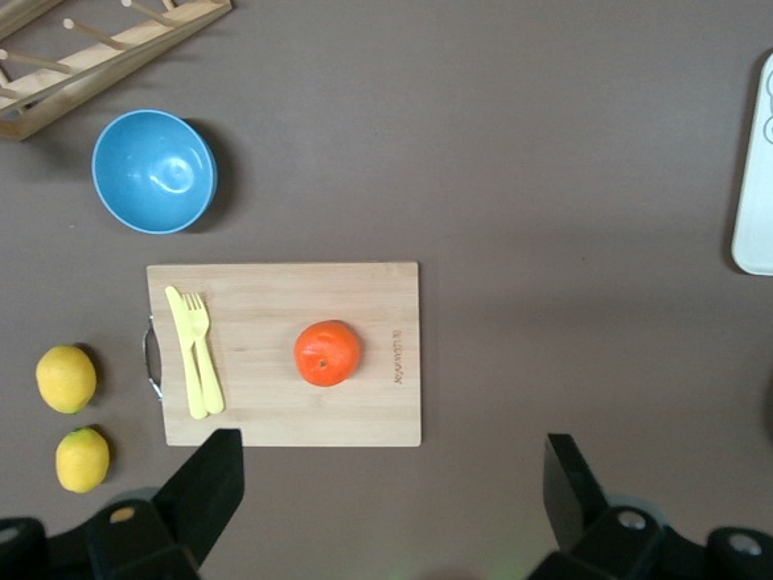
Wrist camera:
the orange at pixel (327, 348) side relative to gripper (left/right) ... left
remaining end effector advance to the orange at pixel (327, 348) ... 40 cm
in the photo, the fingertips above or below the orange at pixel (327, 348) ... below
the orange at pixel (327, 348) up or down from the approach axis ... down
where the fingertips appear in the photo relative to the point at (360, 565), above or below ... above
